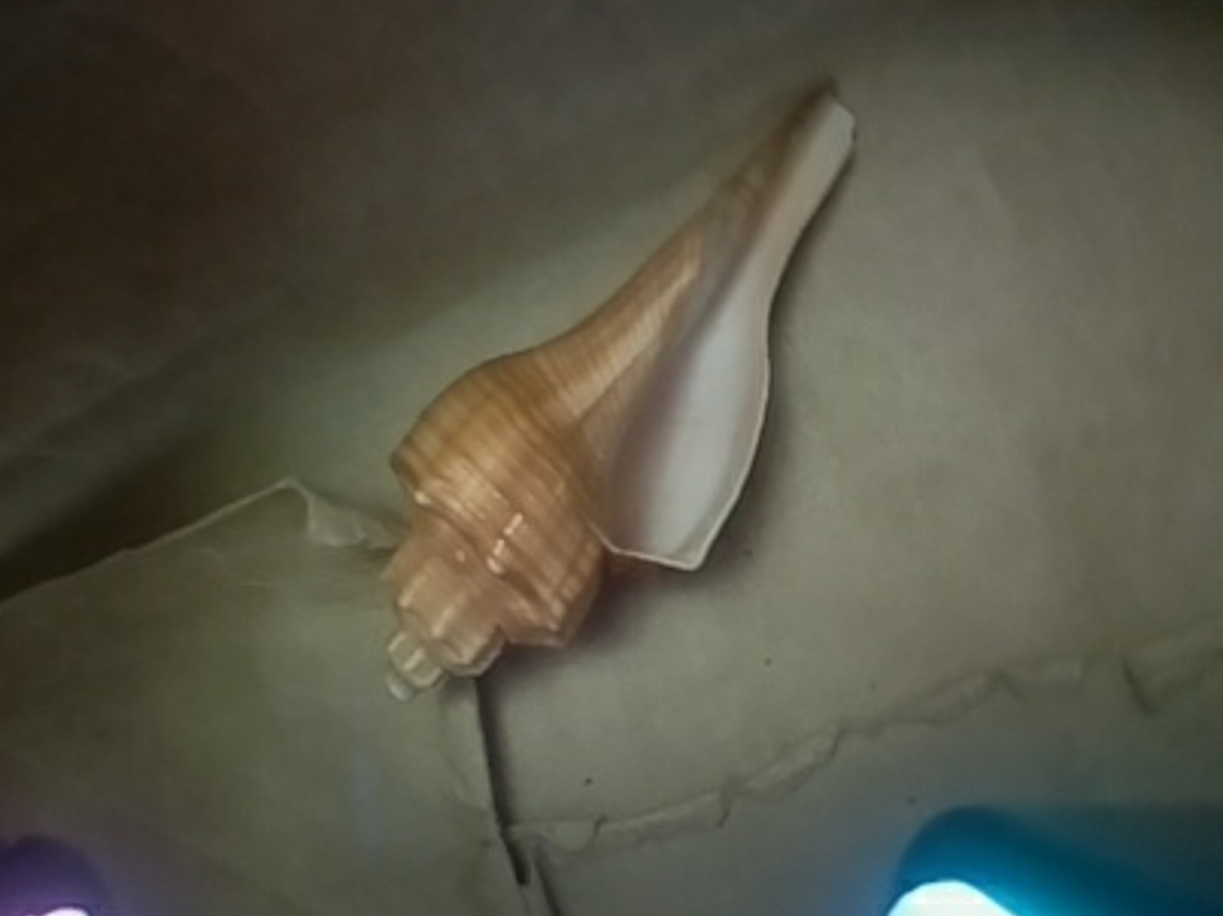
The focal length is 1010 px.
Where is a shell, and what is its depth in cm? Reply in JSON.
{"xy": [596, 441], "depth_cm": 10.4}
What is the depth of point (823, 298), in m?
0.121
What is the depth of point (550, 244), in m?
0.127
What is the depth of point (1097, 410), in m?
0.113
